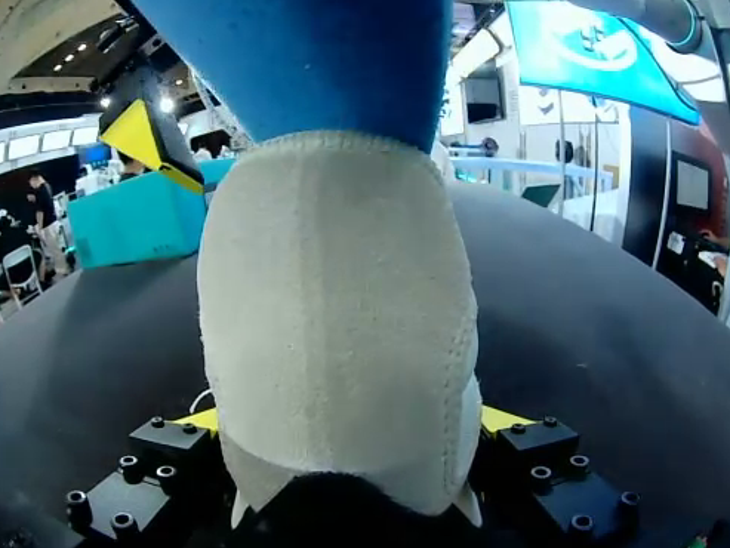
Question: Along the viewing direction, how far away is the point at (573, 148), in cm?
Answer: Around 292.8 cm.

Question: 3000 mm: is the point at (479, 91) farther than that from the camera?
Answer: Yes.

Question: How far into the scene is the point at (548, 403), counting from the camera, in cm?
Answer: Around 13.5 cm.

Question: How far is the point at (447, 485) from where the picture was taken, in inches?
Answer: Around 2.3 in.

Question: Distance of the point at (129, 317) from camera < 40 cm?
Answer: Yes.

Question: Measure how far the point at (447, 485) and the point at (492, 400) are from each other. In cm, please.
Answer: Around 10.1 cm.

